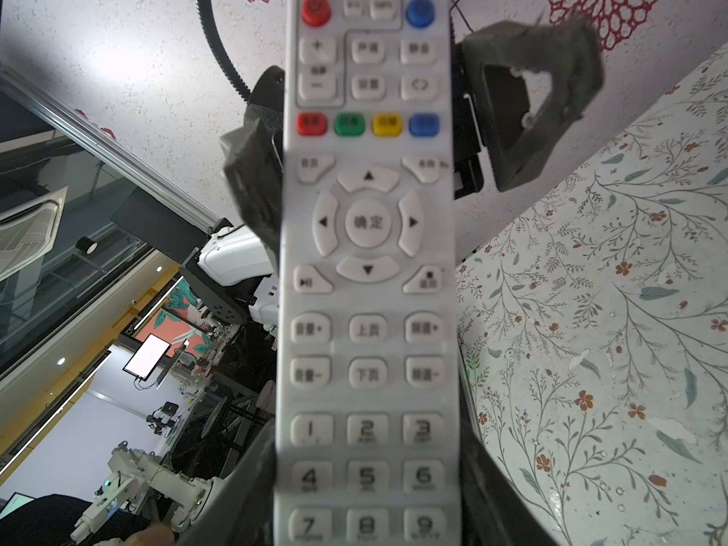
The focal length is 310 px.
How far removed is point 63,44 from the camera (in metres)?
0.561

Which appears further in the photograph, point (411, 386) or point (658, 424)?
point (658, 424)

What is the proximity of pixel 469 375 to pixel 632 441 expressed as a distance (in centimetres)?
21.0

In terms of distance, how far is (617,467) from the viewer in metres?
0.280

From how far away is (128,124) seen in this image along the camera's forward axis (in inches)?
24.85

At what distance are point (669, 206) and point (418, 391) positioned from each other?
476mm

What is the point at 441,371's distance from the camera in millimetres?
78

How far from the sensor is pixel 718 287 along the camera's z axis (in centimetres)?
28.9

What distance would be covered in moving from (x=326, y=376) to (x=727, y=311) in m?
0.396

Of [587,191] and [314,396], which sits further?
[587,191]

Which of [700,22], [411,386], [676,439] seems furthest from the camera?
[700,22]

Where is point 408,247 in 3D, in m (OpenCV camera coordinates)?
(0.012, -0.006, 0.080)

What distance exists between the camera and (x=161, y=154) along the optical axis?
0.659 m

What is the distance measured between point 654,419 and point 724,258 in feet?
0.555

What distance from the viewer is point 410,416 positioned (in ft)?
0.253

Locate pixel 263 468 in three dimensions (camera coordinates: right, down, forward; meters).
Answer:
(-0.025, 0.045, 0.077)

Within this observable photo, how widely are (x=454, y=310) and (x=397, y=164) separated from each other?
0.040m

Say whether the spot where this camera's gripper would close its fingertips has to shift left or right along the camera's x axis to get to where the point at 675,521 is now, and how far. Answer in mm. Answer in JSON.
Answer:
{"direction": "right", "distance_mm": 241}

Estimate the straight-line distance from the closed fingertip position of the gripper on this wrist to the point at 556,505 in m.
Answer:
0.324

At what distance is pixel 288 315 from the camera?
0.079m

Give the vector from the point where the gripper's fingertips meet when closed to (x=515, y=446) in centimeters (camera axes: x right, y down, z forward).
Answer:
(17.9, 14.3, 26.6)

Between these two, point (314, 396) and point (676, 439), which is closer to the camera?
point (314, 396)

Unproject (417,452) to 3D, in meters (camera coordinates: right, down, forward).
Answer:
(0.013, 0.041, 0.076)

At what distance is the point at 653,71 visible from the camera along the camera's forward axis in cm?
51.4

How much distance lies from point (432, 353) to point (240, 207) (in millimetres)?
64

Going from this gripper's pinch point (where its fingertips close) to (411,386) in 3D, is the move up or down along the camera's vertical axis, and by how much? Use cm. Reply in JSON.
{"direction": "up", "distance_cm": 2.1}

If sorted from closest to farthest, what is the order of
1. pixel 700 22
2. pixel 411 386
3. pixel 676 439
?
pixel 411 386 < pixel 676 439 < pixel 700 22
